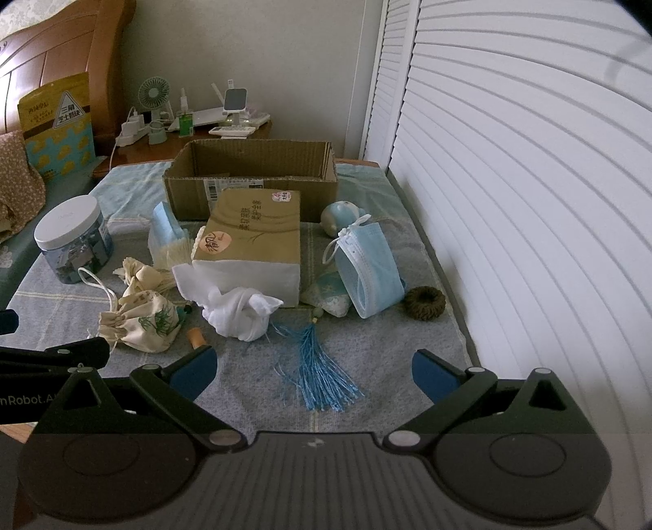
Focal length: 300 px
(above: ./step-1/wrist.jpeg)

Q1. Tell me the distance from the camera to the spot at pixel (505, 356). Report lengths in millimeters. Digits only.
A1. 235

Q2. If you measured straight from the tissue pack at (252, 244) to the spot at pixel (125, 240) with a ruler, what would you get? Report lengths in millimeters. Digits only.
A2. 219

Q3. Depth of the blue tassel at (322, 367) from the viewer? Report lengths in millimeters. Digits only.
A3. 247

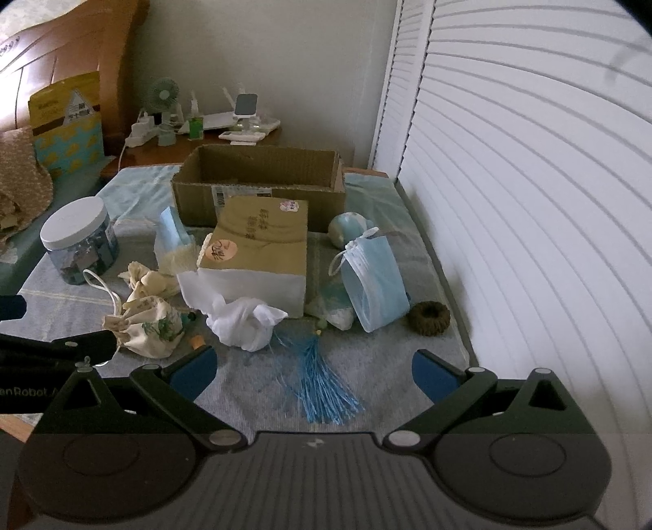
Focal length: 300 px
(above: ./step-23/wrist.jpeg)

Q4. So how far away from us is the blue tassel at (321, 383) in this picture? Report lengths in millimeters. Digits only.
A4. 241

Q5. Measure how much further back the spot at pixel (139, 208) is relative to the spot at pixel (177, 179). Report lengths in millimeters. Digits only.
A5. 65

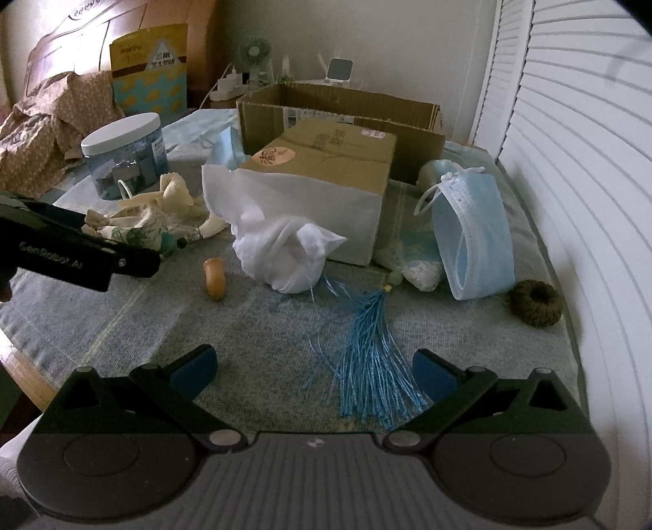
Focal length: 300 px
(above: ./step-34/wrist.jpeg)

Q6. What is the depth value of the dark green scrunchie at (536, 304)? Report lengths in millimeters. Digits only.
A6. 167

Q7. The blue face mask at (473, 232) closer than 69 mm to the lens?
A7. no

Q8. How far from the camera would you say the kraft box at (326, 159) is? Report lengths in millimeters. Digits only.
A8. 190

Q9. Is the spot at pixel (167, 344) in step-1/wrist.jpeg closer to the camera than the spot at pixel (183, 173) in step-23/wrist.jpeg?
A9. yes

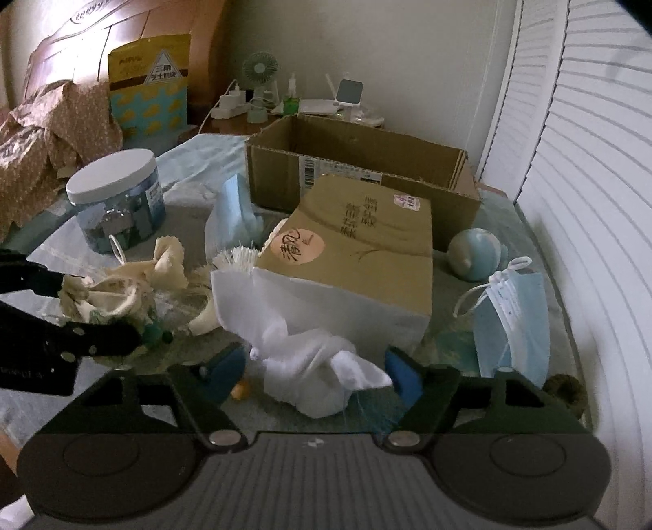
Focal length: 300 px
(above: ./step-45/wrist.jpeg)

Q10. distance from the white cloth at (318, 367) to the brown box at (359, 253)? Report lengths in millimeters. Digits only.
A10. 65

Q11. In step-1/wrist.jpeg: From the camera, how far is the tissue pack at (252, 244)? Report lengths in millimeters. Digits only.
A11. 261

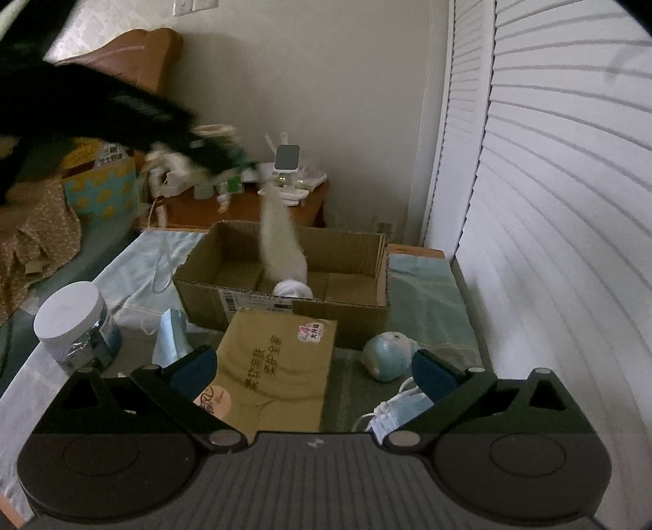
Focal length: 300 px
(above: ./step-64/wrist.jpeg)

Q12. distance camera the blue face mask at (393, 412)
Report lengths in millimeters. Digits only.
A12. 186

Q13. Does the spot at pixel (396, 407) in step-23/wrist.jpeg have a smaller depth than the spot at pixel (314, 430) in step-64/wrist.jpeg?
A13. no

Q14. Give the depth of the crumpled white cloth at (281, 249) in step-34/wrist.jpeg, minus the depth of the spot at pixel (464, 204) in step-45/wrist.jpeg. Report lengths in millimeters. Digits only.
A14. -70

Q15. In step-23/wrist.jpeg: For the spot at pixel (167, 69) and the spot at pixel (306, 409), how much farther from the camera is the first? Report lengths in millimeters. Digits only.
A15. 549

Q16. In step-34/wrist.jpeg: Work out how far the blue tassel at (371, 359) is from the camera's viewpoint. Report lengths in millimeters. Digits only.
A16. 154

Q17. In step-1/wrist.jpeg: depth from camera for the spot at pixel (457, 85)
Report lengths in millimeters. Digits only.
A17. 302

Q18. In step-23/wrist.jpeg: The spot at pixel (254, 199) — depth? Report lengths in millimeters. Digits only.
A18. 331

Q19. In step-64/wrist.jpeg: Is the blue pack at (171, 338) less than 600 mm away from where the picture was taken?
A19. yes

